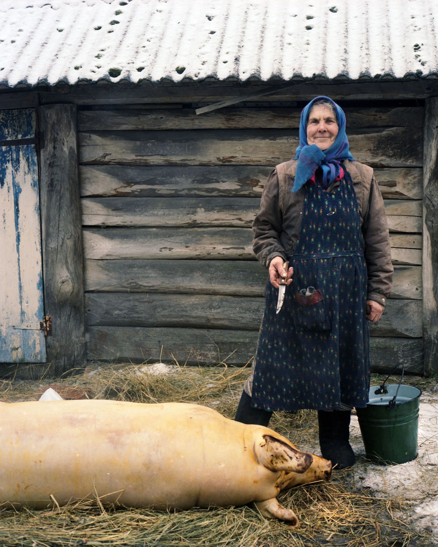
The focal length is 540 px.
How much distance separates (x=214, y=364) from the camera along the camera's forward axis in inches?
191

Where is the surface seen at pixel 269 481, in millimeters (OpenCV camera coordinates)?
(229, 950, 2447)

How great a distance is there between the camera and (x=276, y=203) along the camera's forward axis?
112 inches

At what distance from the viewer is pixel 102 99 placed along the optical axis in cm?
469

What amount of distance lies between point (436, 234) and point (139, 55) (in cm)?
284

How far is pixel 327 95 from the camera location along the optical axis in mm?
4336

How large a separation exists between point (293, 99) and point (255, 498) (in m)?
3.18

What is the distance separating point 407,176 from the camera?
174 inches

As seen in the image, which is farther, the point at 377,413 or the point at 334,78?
the point at 334,78

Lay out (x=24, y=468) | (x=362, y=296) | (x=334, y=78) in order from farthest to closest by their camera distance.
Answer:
(x=334, y=78) → (x=362, y=296) → (x=24, y=468)

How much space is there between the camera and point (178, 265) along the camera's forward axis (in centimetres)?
482

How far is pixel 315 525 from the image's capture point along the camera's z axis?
2.44 meters

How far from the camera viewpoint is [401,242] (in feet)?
14.7

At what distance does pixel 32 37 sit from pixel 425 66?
133 inches

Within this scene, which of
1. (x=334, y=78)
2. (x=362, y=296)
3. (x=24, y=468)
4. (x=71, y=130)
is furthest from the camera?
(x=71, y=130)

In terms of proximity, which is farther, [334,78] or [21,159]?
[21,159]

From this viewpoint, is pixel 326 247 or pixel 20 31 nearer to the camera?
pixel 326 247

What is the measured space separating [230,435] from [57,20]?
4.31 m

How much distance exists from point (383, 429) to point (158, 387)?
6.32 feet

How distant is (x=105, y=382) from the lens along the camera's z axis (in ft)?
14.7

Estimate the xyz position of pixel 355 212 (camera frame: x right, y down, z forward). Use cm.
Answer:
(70, -31, 275)

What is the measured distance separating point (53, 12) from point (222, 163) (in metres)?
2.31

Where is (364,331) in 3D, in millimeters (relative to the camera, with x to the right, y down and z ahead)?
(763, 307, 2812)
